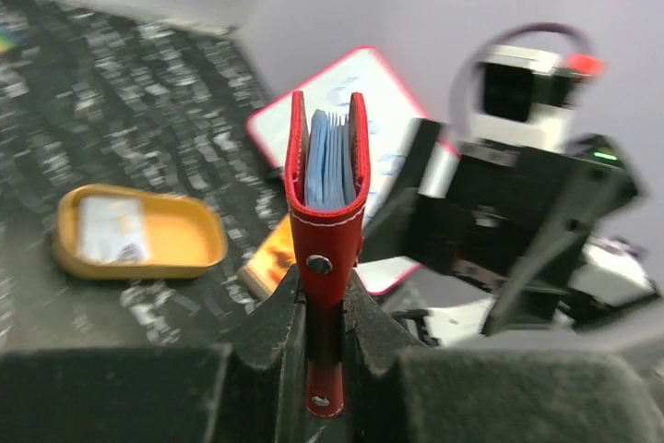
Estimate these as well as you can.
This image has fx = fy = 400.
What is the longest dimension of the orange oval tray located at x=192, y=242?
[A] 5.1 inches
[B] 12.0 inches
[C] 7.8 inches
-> [C] 7.8 inches
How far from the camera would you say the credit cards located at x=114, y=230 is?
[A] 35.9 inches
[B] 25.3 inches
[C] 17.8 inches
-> [C] 17.8 inches
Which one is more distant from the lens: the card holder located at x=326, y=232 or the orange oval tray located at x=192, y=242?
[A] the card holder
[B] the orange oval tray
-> [B] the orange oval tray
